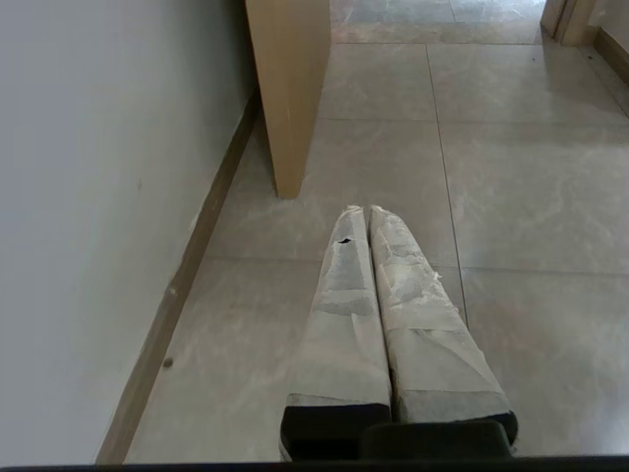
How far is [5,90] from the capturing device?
18.60 inches

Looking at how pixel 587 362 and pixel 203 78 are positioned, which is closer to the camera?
pixel 587 362

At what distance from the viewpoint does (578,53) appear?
1.66 meters

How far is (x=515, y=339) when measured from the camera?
0.82 m

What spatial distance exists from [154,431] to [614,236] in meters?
1.08

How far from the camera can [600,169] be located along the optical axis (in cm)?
115.9

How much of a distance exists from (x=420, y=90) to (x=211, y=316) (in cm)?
109.6

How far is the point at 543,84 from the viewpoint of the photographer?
1.50m

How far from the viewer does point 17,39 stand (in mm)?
484

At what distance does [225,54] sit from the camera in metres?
1.17

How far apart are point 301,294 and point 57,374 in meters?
0.47

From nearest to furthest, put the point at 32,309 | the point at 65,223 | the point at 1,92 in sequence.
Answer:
1. the point at 1,92
2. the point at 32,309
3. the point at 65,223

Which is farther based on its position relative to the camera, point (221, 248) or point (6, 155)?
point (221, 248)

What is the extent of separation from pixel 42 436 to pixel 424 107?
4.371ft

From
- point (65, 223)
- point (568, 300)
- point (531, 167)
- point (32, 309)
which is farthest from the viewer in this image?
point (531, 167)

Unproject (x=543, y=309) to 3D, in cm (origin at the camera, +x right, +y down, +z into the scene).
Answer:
(47.1, 15.1, 85.9)

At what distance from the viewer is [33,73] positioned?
50.9 cm

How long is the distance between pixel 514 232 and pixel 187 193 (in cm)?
76.9

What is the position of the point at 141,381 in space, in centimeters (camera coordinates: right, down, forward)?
(-30.9, 26.1, 76.5)

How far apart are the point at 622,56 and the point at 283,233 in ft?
4.69

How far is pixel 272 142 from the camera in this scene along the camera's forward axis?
40.22 inches

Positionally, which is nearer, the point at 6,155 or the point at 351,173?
the point at 6,155

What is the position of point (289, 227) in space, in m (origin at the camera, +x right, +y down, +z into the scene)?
(-0.061, -0.021, 1.068)
